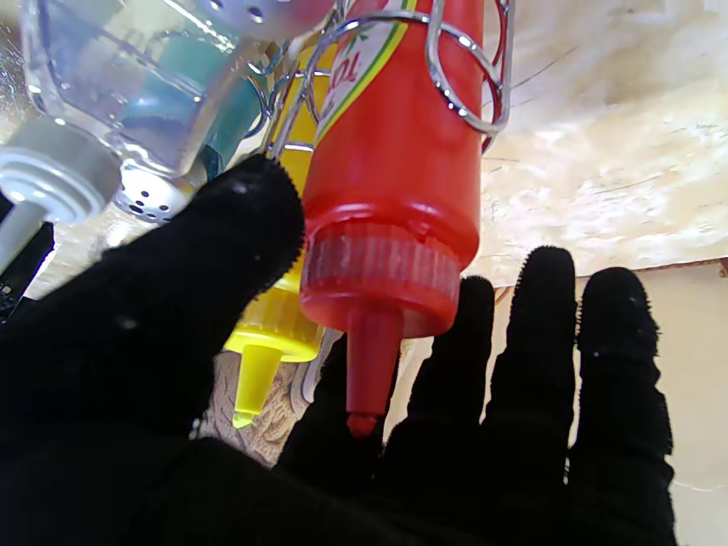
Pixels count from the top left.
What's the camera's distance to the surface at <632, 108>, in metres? 0.182
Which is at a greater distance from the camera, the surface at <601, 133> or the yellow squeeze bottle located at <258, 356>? surface at <601, 133>
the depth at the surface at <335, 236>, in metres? 0.093
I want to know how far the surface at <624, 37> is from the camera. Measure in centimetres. 15.7
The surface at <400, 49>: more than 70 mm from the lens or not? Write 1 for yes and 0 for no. 1
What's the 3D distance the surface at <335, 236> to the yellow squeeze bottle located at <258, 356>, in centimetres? 6.4
